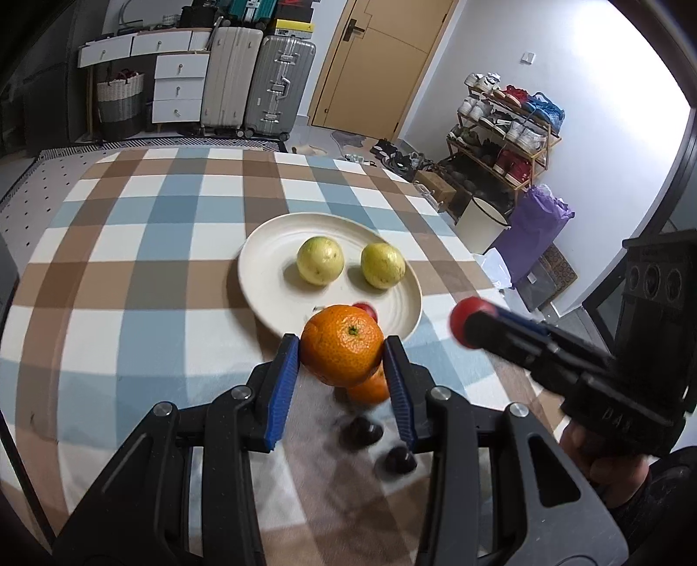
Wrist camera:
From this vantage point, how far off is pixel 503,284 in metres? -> It's about 1.27 m away.
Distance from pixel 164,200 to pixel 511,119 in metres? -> It comes to 1.81 m.
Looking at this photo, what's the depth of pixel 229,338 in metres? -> Roughly 0.22 m.
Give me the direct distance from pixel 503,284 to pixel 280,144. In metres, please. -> Looks like 1.68 m.
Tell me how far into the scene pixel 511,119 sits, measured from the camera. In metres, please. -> Depth: 1.22 m.
